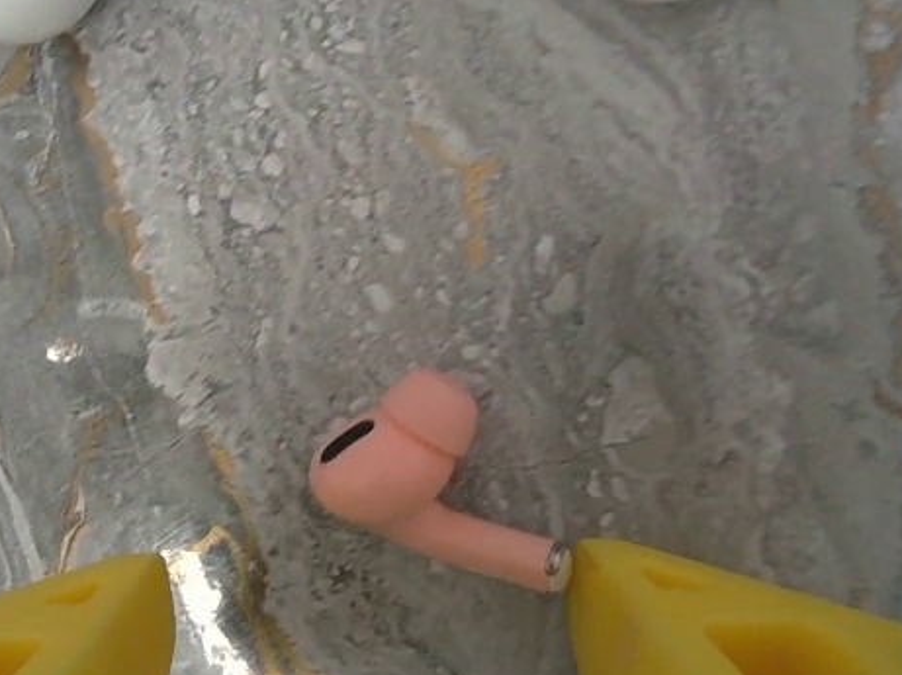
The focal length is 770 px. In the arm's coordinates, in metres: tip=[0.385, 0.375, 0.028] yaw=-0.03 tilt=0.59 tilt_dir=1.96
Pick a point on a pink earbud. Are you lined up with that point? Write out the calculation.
Pink earbud: at (382, 474)
Spot straight below the gripper: (386, 564)
Error right in the picture ≈ 0.003 m
Error up in the picture ≈ 0.014 m
Picture right, in the arm's axes = (cos(yaw), sin(yaw)) = (cos(-0.03), sin(-0.03)) = (1.000, -0.030)
Picture up, in the arm's axes = (-sin(yaw), cos(yaw)) = (0.030, 1.000)
Move = error right × picture right + error up × picture up = 0.003 × (1.000, -0.030) + 0.014 × (0.030, 1.000) = (0.003, 0.014) m
Goal = tip + move = (0.385, 0.375) + (0.003, 0.014) = (0.388, 0.389) m
Length of the move = √(0.003² + 0.014²) = 0.014 m
Lined up (within 0.02 m)? 0.014 < 0.02, so yes
